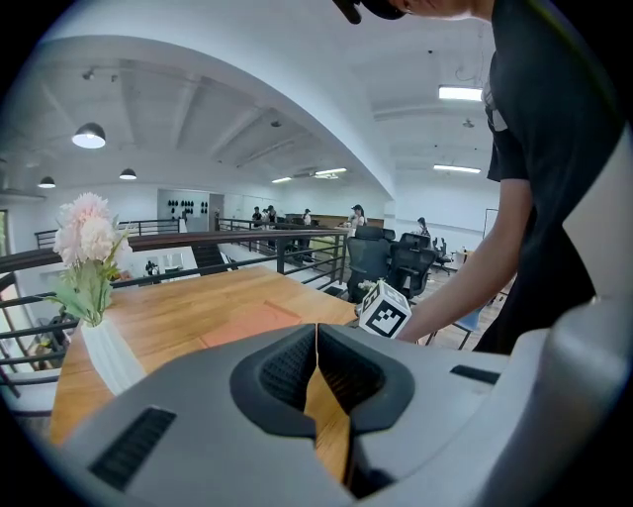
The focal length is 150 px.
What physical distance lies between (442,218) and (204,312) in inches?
239.00

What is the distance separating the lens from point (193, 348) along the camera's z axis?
30.7cm

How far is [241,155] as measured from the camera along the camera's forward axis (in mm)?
4684

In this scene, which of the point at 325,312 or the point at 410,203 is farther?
the point at 410,203

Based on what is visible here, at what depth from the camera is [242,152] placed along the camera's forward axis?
4.457 m

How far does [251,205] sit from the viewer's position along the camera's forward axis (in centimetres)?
553.4

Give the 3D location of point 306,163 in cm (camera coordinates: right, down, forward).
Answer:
(-39.9, -337.2, 521.1)

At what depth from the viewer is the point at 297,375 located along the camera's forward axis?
84 mm

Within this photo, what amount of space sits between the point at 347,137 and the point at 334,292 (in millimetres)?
2322

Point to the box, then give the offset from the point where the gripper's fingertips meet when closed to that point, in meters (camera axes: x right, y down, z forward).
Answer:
(251, 324), offset (-0.182, 0.140, 0.251)

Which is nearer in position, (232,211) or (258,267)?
(258,267)

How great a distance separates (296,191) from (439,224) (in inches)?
217.98

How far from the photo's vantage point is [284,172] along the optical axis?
585.5 centimetres

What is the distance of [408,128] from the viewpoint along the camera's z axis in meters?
2.636

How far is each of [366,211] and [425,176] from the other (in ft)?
8.166

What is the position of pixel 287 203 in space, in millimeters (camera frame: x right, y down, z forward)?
(-1204, -2011, 5927)

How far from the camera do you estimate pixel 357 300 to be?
1.472 meters
